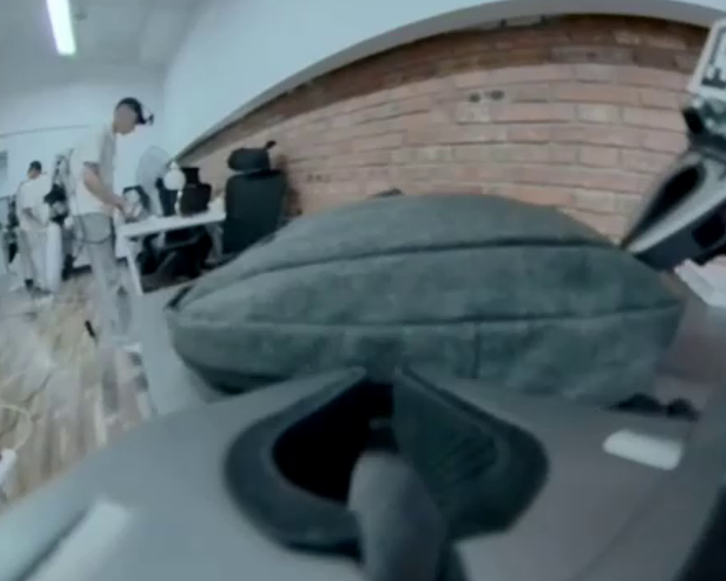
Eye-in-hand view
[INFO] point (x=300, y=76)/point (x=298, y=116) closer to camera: point (x=300, y=76)
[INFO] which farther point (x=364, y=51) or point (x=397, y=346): point (x=364, y=51)
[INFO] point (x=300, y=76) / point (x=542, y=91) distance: 94.2 centimeters
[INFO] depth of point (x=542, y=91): 43.4 centimeters
